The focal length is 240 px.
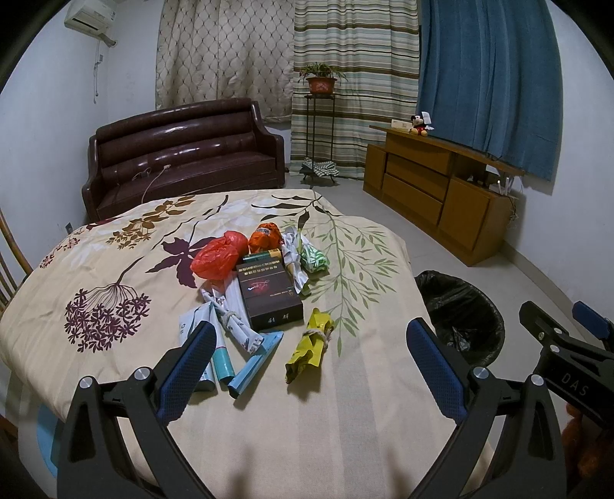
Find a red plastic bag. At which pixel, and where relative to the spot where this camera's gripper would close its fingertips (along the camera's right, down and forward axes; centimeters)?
(218, 259), offset (-10.4, -3.3, 12.4)

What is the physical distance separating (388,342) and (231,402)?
0.516ft

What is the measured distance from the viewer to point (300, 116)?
2299 mm

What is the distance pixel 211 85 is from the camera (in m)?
1.886

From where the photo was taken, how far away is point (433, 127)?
1.641 metres

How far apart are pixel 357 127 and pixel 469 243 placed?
169.7cm

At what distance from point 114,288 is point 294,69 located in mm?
2829

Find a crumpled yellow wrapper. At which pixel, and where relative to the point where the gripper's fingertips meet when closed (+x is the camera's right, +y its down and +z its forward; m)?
(310,345), offset (0.000, 0.038, 0.056)

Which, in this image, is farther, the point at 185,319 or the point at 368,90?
the point at 368,90

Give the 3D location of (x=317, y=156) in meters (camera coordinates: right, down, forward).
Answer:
(0.070, -1.099, 2.386)

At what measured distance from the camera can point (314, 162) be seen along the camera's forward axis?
2.351m

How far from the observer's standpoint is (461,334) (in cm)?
42.8

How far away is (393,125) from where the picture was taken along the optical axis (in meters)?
1.672

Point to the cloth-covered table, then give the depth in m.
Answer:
[268,430], 0.145 m

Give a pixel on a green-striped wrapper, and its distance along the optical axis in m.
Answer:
[314,261], 0.285 m

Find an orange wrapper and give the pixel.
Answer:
[264, 238]

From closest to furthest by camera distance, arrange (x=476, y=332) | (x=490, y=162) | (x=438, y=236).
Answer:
(x=476, y=332) < (x=490, y=162) < (x=438, y=236)

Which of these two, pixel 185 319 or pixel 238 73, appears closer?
pixel 185 319

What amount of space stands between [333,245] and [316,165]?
215.8 centimetres

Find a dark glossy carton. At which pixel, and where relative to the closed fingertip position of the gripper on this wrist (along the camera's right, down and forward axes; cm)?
[268, 295], offset (-4.3, 0.4, 10.8)

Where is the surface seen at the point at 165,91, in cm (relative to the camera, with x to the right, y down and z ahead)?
(-156.7, -180.8, 170.2)

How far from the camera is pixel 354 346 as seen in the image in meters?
0.213

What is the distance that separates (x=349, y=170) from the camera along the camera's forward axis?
2481mm
